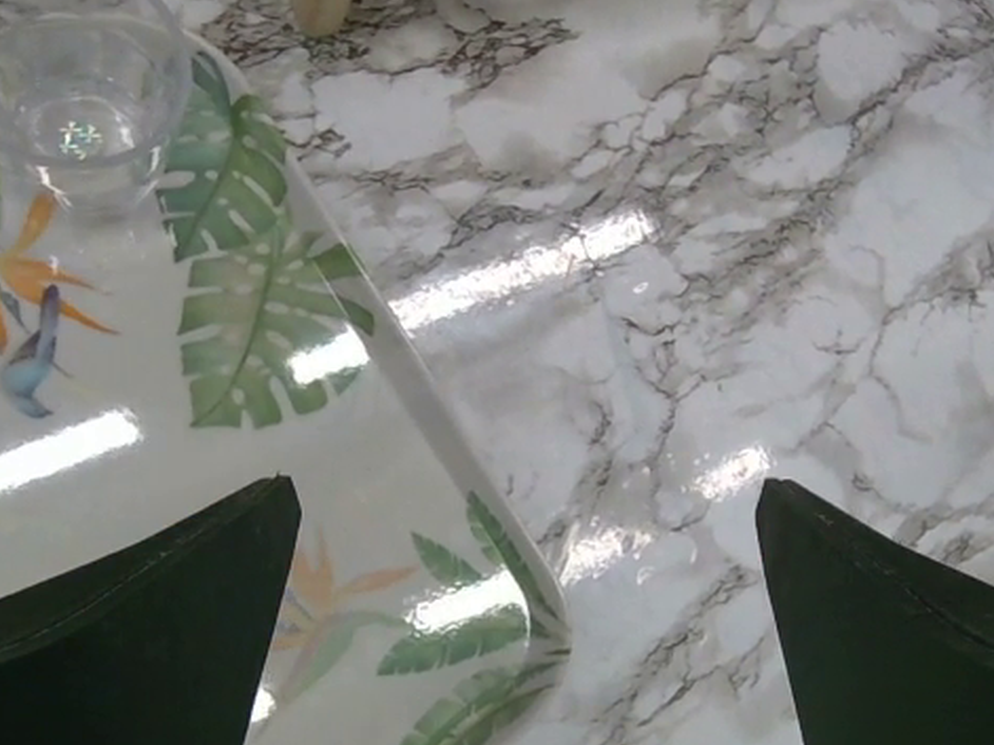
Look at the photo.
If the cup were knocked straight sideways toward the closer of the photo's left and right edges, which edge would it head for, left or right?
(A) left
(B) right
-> (A)
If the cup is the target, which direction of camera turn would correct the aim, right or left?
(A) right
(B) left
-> (B)
